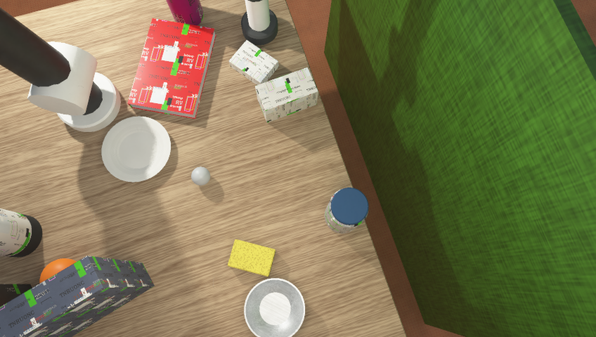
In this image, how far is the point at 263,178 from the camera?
967mm

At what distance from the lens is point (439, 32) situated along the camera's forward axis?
80.5 cm

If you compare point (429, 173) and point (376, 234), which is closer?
point (429, 173)

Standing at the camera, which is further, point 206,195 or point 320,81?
point 320,81

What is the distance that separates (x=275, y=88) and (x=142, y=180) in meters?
0.342

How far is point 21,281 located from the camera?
906mm

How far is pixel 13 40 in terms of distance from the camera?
0.712 metres

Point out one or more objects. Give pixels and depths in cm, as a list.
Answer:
- plate (135, 149): 97.4 cm
- sponge (251, 258): 90.0 cm
- book (172, 69): 99.7 cm
- box (287, 95): 93.5 cm

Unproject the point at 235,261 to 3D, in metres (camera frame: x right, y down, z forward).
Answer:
(-0.125, 0.188, 0.897)

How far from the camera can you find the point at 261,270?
894 mm

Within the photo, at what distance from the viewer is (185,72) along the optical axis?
0.996 metres

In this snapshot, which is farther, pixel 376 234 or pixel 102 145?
pixel 376 234

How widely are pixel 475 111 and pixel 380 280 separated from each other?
0.387 metres

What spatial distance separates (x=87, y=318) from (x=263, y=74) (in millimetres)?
601

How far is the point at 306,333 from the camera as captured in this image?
0.890 m

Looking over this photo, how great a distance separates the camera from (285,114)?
99.4 centimetres

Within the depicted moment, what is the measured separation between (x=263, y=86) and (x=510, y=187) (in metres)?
0.511

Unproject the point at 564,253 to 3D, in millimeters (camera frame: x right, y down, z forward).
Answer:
(385, 123, 645)
